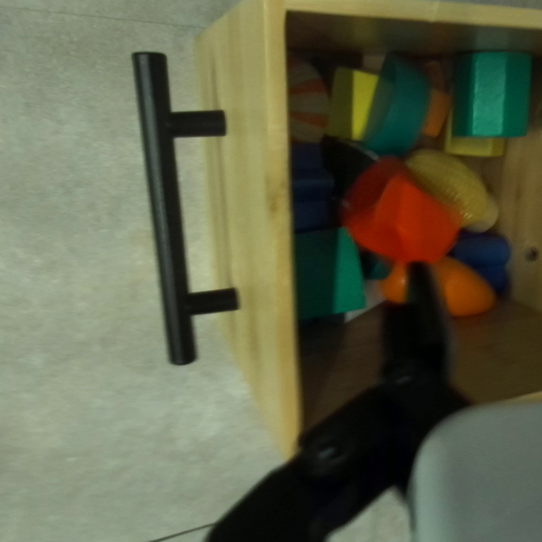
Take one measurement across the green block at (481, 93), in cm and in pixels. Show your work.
True size: about 3.8 cm
Opposite edges: (452, 93), (529, 95)
Apparent size = sqrt((529 - 452)^2 + (95 - 93)^2) = 77 px
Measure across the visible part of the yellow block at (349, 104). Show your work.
True size: about 3.5 cm
Opposite edges: (343, 137), (357, 70)
Apparent size = sqrt((357 - 343)^2 + (137 - 70)^2) = 68 px
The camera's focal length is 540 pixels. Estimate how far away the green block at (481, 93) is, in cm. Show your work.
Depth = focal length * true size / apparent size = 540 * 3.8 / 77 = 26.6 cm
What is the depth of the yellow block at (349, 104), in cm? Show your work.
Depth = focal length * true size / apparent size = 540 * 3.5 / 68 = 27.8 cm
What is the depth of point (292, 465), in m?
0.10
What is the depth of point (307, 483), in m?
0.10
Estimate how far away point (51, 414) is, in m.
0.29
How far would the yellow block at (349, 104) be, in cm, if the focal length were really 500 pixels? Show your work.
Depth = focal length * true size / apparent size = 500 * 3.5 / 68 = 25.7 cm
